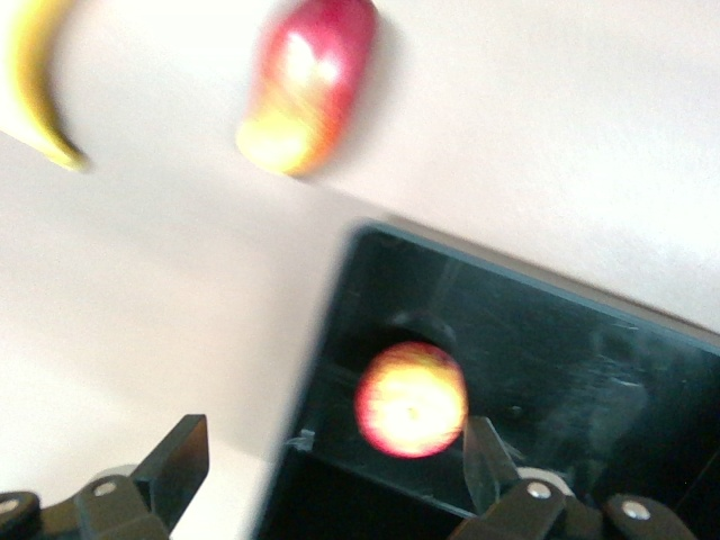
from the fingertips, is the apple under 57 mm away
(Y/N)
N
